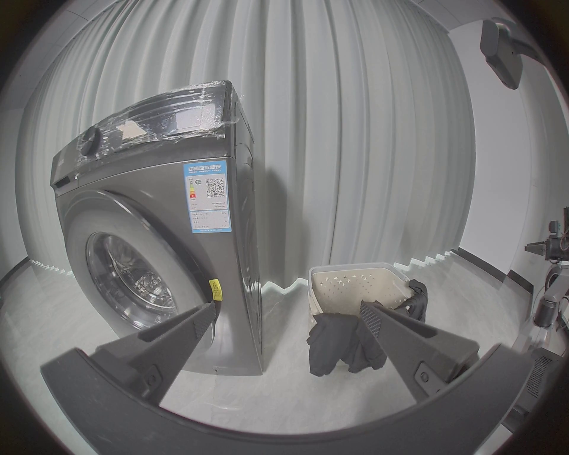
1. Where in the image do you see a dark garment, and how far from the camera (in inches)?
[341, 344], 12.9 inches
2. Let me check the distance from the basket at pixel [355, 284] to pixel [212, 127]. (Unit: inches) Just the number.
28.5
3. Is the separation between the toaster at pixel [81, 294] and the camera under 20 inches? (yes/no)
Not in the image
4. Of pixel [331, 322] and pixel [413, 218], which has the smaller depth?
pixel [331, 322]
